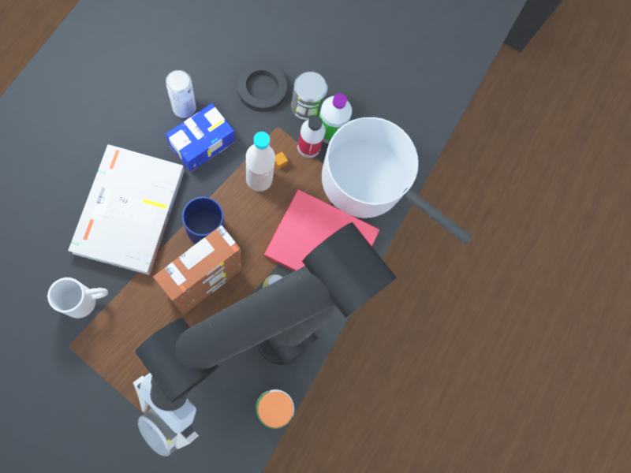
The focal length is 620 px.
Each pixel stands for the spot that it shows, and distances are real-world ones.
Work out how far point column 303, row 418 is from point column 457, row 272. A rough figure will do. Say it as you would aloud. seventy-four centimetres
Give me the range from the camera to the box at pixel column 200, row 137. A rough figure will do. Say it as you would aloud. one hundred thirty-six centimetres
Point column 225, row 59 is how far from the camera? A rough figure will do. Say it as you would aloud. one hundred forty-eight centimetres
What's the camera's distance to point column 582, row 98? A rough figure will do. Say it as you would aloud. two hundred forty-five centimetres
